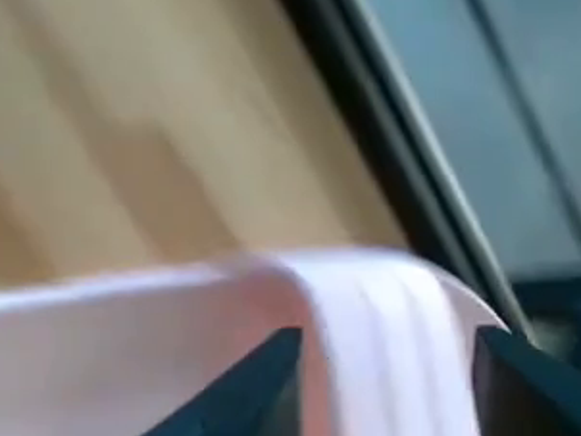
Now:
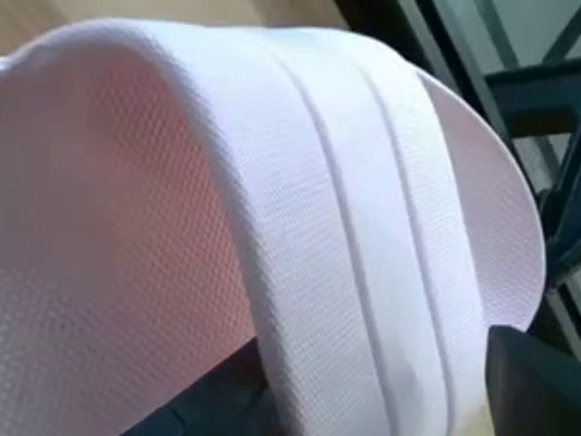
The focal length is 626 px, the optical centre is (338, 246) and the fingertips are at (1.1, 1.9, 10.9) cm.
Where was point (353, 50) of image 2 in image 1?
[393, 264]
